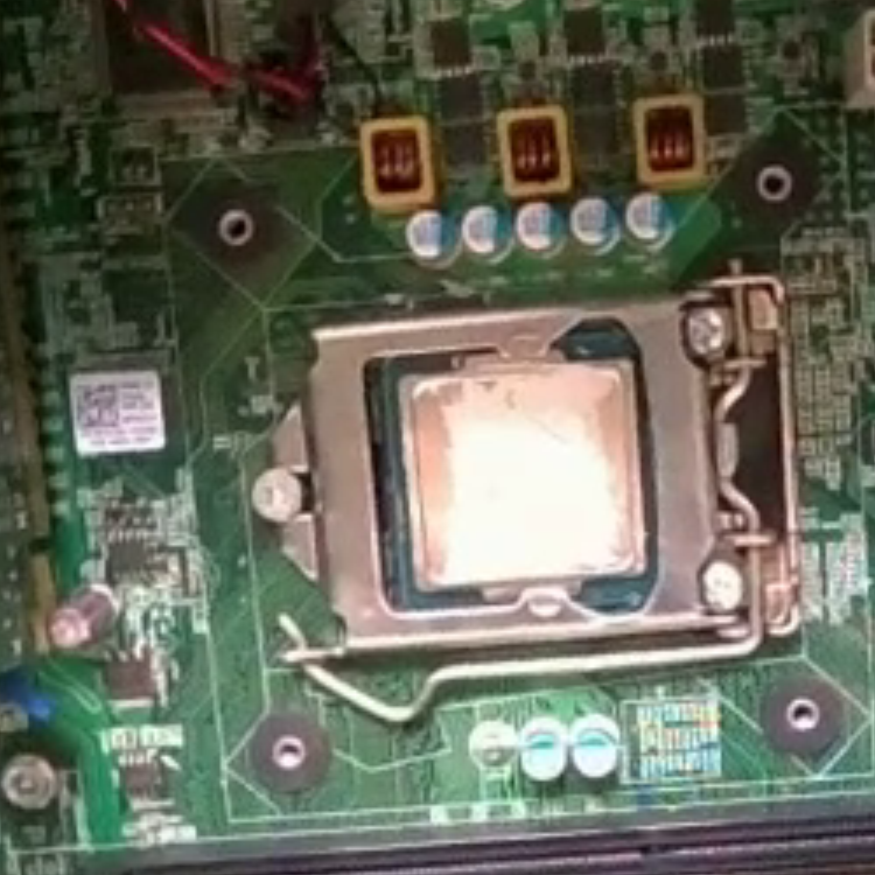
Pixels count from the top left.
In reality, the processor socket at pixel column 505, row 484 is 52 millimeters wide.
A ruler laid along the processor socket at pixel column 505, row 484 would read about 73 millimeters.
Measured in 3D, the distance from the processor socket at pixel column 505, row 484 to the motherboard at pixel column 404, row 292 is 31 millimeters.
